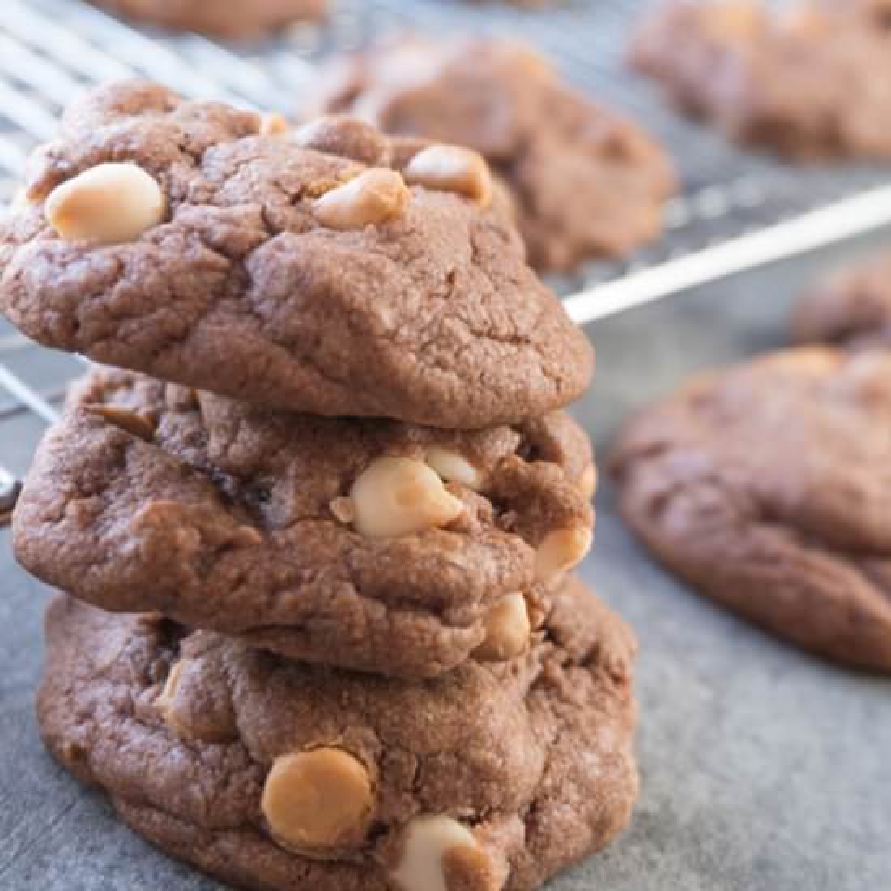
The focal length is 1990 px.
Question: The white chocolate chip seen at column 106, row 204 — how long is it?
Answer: 11 millimetres

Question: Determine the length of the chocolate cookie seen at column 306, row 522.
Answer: 56 millimetres

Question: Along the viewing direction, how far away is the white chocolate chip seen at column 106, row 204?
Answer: 191 millimetres

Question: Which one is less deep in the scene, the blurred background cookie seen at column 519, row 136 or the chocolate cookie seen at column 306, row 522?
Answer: The chocolate cookie

